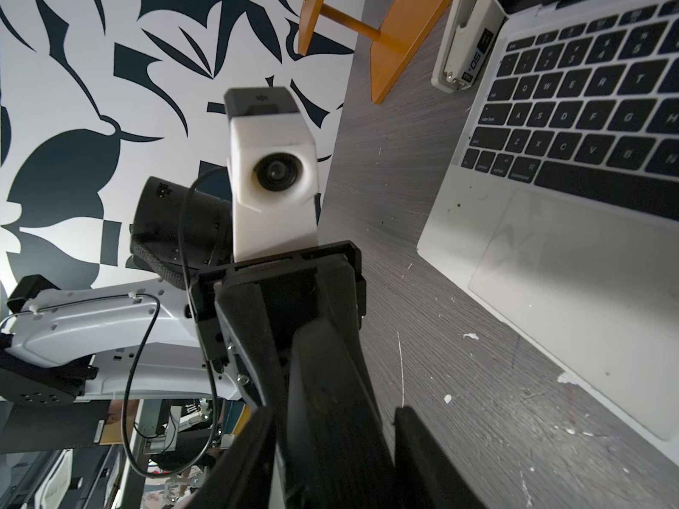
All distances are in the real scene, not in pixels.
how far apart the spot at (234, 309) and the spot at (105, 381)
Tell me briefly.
The spot at (234, 309) and the spot at (105, 381) are 33.9cm apart.
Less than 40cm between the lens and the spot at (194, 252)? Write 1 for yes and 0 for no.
1
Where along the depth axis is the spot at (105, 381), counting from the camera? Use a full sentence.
In camera coordinates, the spot at (105, 381) has a depth of 34.6cm.
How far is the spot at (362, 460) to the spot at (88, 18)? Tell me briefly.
Straight-line distance, the spot at (362, 460) to the spot at (88, 18): 79.6cm.
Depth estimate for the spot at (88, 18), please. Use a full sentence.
The z-distance from the camera to the spot at (88, 18) is 52.6cm.
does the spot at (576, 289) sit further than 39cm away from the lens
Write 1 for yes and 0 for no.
0
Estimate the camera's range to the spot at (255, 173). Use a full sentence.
The distance between the lens and the spot at (255, 173) is 12.0cm.
